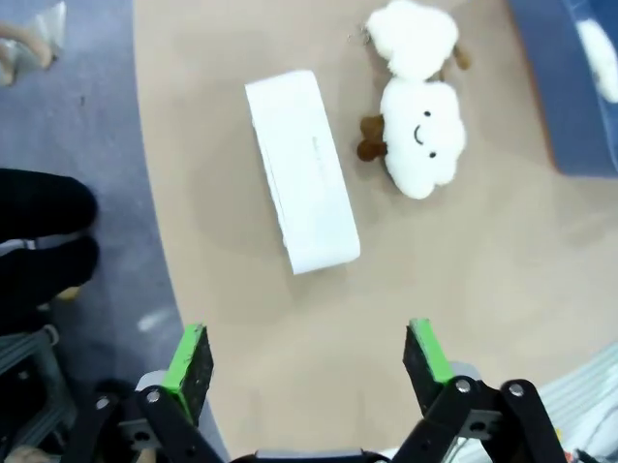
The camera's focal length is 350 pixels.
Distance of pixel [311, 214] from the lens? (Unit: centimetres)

approx. 22.5 centimetres

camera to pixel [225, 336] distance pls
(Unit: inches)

approx. 11.6 inches

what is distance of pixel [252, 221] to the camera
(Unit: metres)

approx. 0.292 metres

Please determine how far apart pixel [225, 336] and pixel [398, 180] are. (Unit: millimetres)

approx. 200 millimetres

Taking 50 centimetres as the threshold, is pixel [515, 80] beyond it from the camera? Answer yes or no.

no

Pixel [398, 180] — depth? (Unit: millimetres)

approx. 275 millimetres

